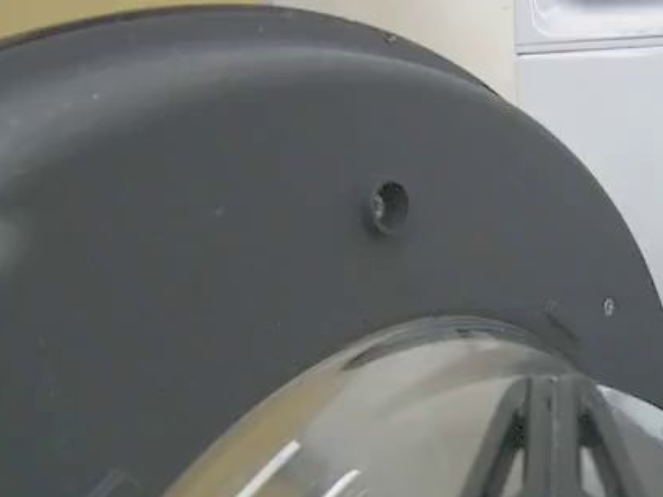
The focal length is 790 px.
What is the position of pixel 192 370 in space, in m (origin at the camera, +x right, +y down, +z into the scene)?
(-0.030, 0.028, 0.190)

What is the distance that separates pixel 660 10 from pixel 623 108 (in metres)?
0.053

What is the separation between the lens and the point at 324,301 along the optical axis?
8.40 inches

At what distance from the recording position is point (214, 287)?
0.637ft

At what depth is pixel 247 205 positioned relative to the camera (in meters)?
0.200

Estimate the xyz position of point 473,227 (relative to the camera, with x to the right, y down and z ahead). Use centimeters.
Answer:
(4.4, -0.7, 25.4)

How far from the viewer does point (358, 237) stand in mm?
221

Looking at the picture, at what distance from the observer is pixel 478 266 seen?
255 mm

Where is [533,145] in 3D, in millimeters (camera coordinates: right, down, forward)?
(68, -37, 274)

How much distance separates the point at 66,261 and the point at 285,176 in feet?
0.179

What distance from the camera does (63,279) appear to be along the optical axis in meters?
0.174

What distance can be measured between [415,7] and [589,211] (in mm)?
700

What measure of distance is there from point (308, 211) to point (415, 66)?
0.193 feet

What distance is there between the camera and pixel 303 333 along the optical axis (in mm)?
209

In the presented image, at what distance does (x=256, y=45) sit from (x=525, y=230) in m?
0.111

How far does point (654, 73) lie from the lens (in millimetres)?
401

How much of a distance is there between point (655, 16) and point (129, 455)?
0.344m

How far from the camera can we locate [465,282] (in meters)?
0.251

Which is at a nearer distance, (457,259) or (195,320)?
(195,320)

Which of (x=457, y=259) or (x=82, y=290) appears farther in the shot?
(x=457, y=259)
